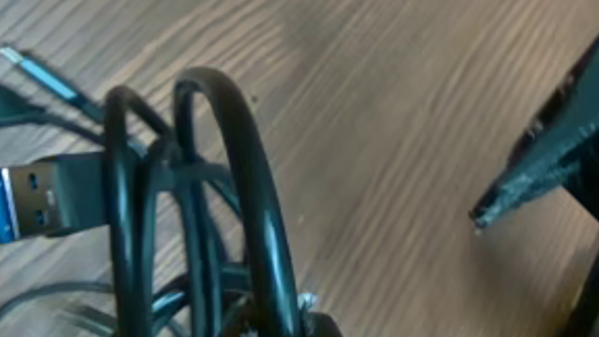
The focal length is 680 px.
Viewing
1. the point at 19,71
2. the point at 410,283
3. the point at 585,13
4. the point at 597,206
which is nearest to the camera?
the point at 597,206

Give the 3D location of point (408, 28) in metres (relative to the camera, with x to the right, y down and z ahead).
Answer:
(0.081, -0.104, 0.496)

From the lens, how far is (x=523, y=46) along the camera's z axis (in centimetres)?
56.1

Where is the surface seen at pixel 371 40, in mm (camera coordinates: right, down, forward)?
(51, -91, 477)

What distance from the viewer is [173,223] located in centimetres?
38.4

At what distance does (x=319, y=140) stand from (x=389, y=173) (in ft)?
0.196

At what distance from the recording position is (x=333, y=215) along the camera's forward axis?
1.445 ft

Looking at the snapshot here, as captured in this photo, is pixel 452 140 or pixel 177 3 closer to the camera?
pixel 177 3

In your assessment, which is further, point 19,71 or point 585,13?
point 585,13

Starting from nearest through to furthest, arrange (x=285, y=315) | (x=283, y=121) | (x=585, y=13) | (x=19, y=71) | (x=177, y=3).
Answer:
(x=285, y=315) → (x=19, y=71) → (x=177, y=3) → (x=283, y=121) → (x=585, y=13)

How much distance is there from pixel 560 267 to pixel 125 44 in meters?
0.376

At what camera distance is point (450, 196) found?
1.623 feet

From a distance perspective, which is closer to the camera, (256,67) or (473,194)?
(256,67)

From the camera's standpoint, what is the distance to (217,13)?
415mm

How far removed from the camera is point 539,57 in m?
0.570

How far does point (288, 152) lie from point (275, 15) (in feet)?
0.298

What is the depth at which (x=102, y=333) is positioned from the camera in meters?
0.357

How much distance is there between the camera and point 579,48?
600mm

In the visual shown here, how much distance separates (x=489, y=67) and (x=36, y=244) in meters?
0.363

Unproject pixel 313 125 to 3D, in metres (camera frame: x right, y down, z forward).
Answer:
(0.009, -0.028, 0.442)

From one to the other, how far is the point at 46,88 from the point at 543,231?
0.386 metres

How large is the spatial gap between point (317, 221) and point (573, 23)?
332 millimetres

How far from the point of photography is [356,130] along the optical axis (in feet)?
1.507
